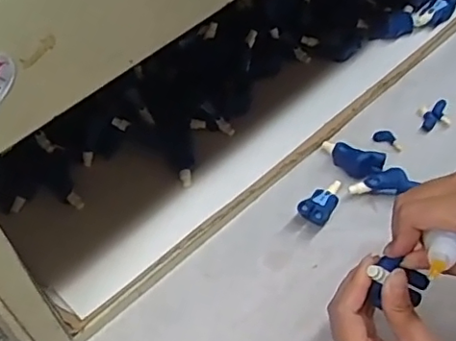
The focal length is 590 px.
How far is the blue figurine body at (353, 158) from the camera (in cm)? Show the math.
Edge pixels: (321, 147), (384, 164)
Real size ≈ 5.7 cm
Size in pixels = sqrt((384 - 321)^2 + (164 - 147)^2) = 65 px
Depth = focal length * real size / size in pixels = 590 * 5.7 / 65 = 51.7 cm
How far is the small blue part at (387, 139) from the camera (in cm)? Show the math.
Edge pixels: (372, 136), (401, 148)
Real size ≈ 2.9 cm
Size in pixels = sqrt((401 - 372)^2 + (148 - 136)^2) = 31 px
Depth = focal length * real size / size in pixels = 590 * 2.9 / 31 = 55.2 cm
